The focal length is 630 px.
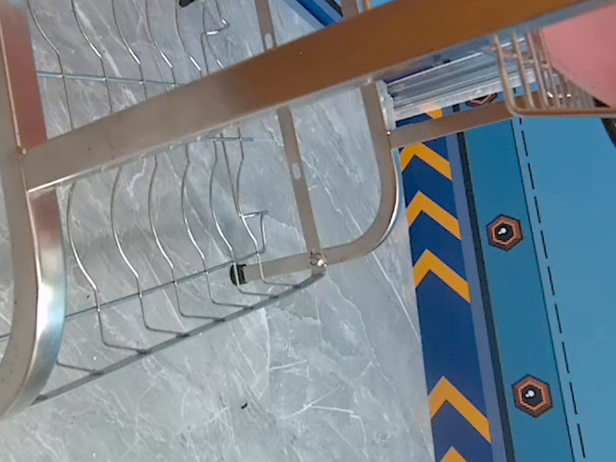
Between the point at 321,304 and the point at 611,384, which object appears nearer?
the point at 321,304

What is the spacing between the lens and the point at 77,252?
37.5 centimetres

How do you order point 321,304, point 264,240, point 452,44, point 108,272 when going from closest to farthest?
point 452,44 → point 108,272 → point 264,240 → point 321,304

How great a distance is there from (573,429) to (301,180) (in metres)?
0.545

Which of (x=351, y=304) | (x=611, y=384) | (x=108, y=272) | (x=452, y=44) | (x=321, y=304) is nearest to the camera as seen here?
(x=452, y=44)

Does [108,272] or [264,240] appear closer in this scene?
[108,272]

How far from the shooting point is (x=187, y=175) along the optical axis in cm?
49.0

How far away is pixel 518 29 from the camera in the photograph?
4.59 inches

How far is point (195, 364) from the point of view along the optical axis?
46.6 centimetres

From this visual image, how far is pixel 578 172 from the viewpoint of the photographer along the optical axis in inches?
35.43

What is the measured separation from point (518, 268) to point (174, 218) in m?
0.576

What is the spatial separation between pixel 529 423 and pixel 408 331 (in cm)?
18.0

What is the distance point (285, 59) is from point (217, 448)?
1.294 ft

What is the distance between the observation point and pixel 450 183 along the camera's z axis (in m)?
0.972

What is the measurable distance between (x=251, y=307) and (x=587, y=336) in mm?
506

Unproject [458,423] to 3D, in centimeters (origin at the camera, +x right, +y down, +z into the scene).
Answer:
(18.4, 23.1, 91.1)

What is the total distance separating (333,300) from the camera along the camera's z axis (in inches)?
26.75

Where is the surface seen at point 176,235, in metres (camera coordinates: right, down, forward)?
(-0.102, 0.002, 0.468)

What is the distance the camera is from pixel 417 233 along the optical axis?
0.982 m

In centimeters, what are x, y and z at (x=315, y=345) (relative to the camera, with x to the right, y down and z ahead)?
(0.0, 10.0, 62.9)

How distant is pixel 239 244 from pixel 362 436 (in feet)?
0.838

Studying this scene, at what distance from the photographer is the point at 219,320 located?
502 millimetres

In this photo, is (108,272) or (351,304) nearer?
(108,272)
